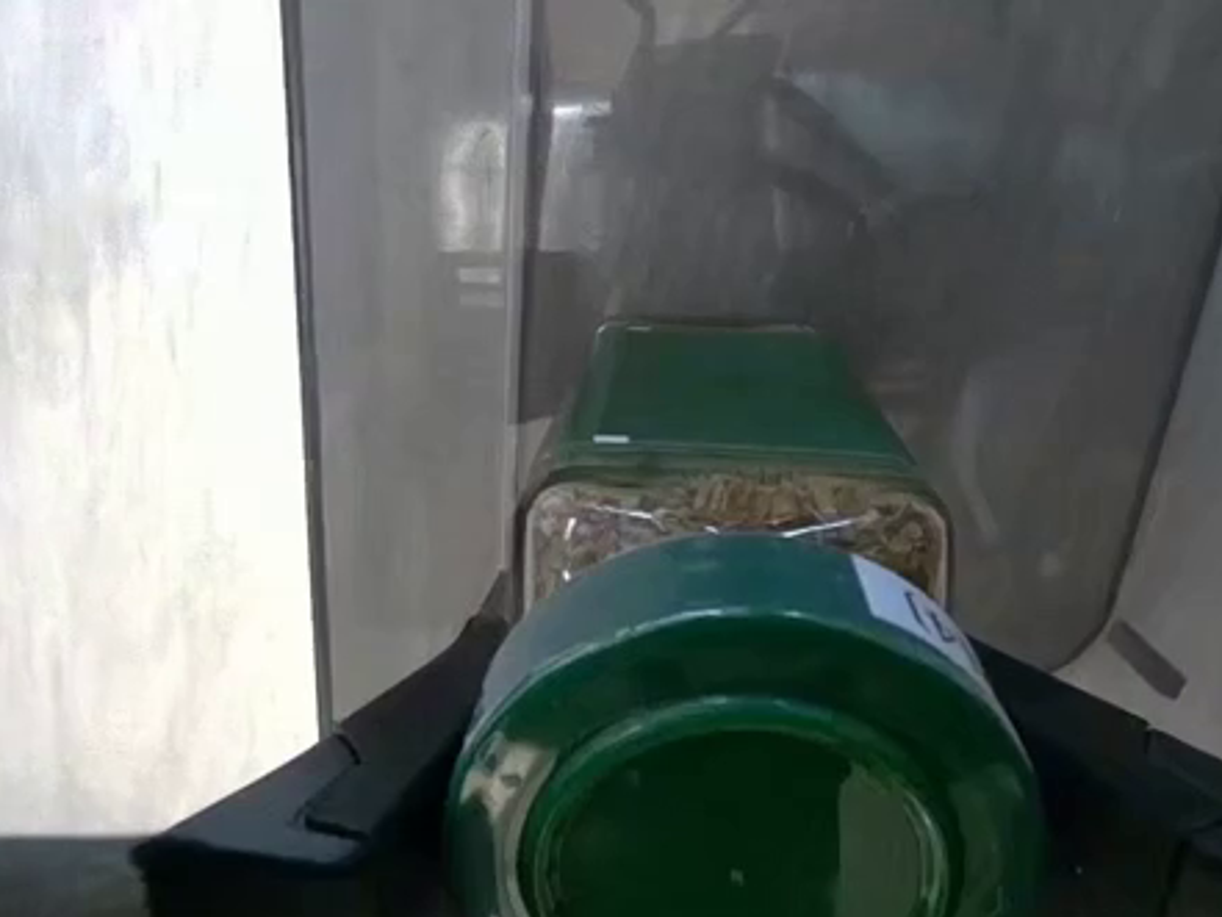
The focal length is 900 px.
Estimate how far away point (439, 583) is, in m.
0.181
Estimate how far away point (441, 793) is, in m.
0.070
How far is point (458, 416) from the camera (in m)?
0.168
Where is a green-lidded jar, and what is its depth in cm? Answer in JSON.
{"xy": [746, 813], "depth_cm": 6.2}
